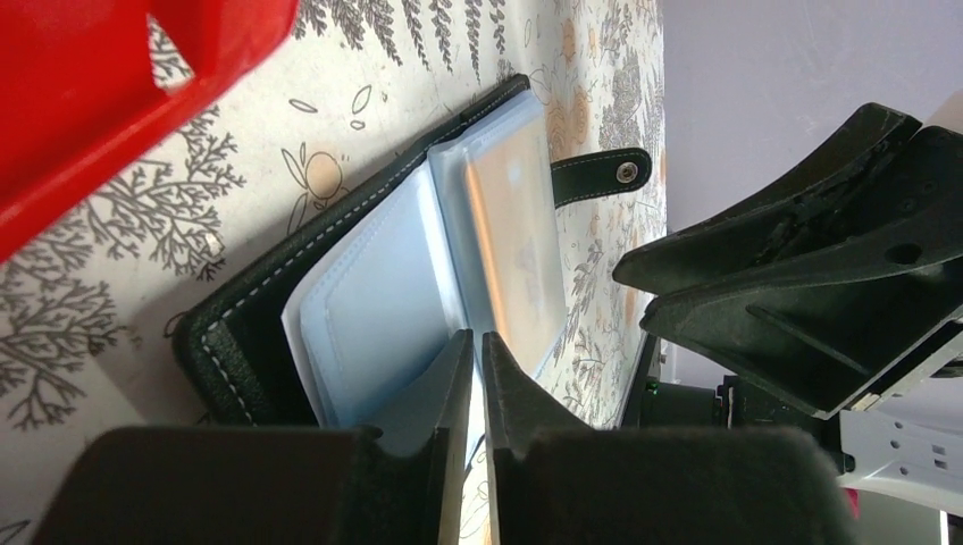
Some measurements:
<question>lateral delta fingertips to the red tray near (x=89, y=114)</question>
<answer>Around 4.9cm left.</answer>
